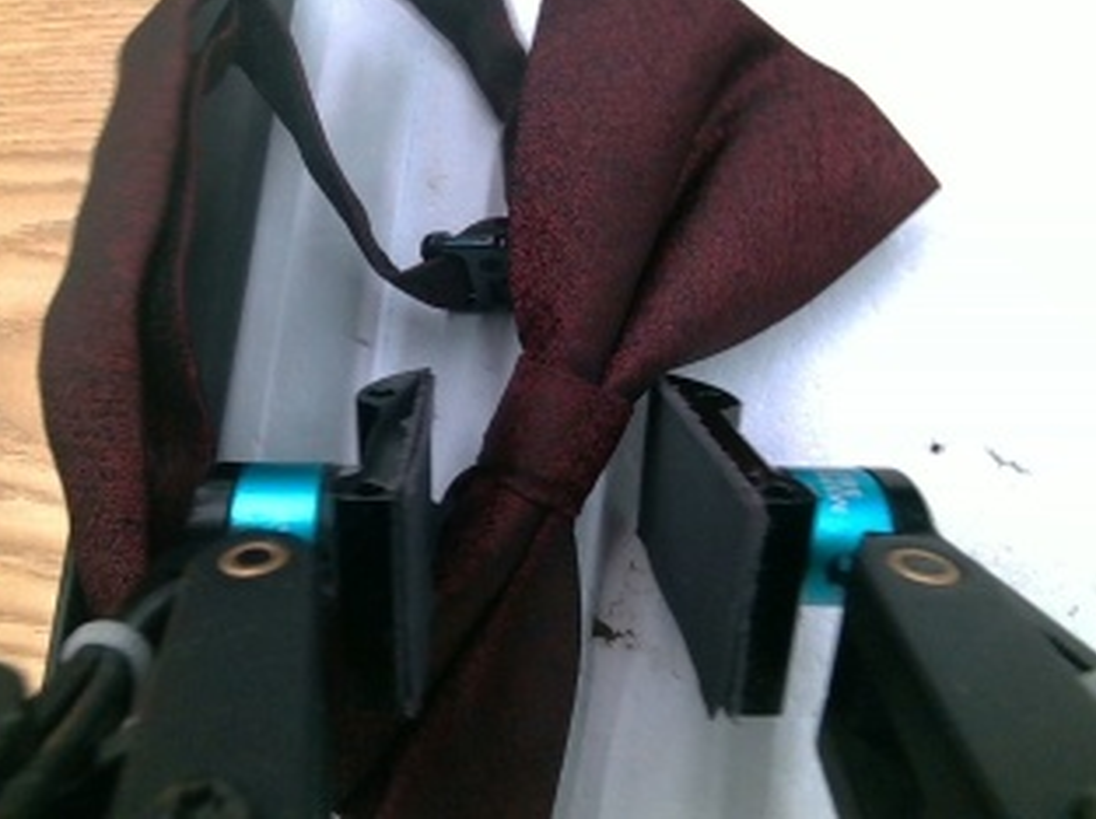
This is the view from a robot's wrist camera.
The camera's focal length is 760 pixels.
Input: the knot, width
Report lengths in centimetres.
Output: 1.3
